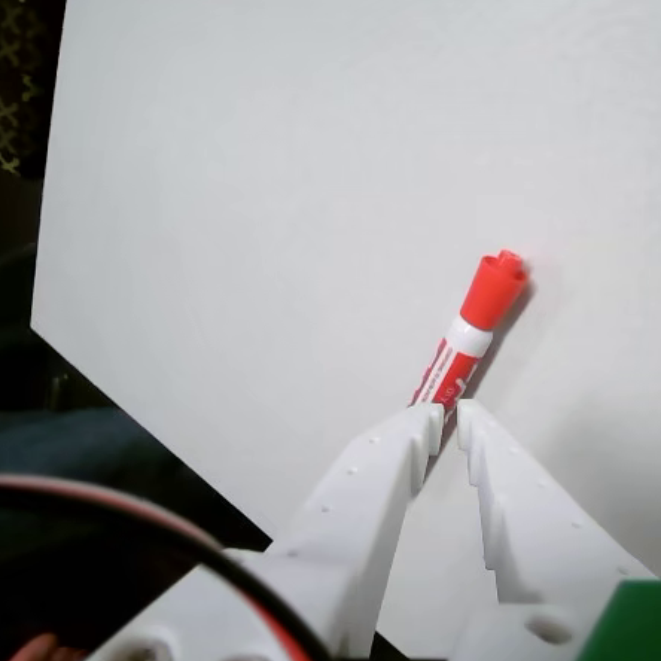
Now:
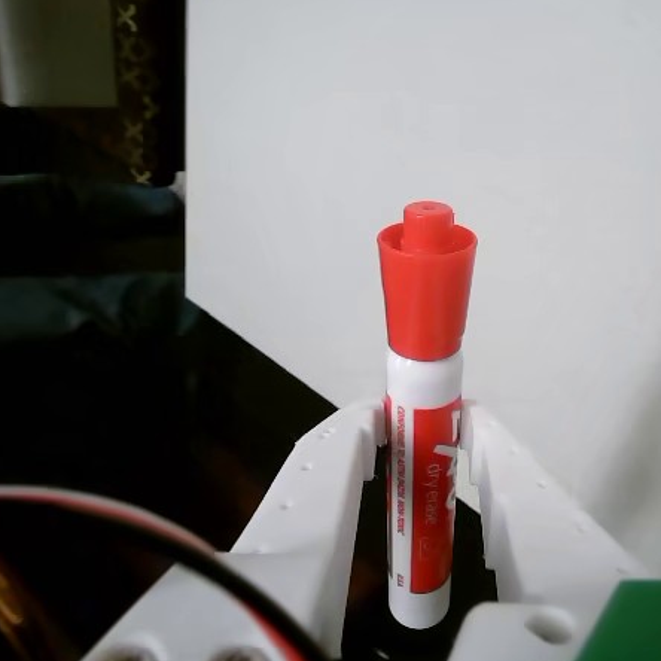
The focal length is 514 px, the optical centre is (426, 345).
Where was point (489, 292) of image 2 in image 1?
[390, 381]
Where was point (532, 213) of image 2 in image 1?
[444, 306]
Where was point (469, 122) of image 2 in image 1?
[383, 195]
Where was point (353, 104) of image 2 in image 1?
[251, 147]
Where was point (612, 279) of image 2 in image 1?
[524, 391]
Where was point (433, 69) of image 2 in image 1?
[347, 128]
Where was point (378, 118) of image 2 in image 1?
[280, 168]
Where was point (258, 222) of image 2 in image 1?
[127, 255]
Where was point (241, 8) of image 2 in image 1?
[128, 11]
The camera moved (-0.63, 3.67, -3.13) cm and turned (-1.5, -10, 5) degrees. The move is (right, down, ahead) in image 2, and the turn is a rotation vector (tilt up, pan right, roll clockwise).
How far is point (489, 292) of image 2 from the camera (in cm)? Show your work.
Same point in image 1: (390, 381)
Lens distortion: small
Corrected for the turn = (390, 381) rotated by (1.5, 10, -5) degrees = (483, 367)
Parallax in y = 367 - 292 = 75 px
Pixels from centre = 367 - 345 = 22 px
Depth = (focal length * move down - pixels from centre * move ahead) / parallax = (514 * 3.67 - 22 * (-3.13)) / 75 = (1886.38 - (-68.86)) / 75 = 1955.24 / 75 = 26.1 cm
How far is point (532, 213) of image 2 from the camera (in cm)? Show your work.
Same point in image 1: (444, 306)
Lens distortion: small
Corrected for the turn = (444, 306) rotated by (1.5, 10, -5) degrees = (531, 286)
Parallax in y = 286 - 213 = 73 px
Pixels from centre = 286 - 345 = -59 px
Depth = (focal length * move down - pixels from centre * move ahead) / parallax = (514 * 3.67 - (-59) * (-3.13)) / 73 = (1886.38 - 184.67) / 73 = 1701.71 / 73 = 23.3 cm
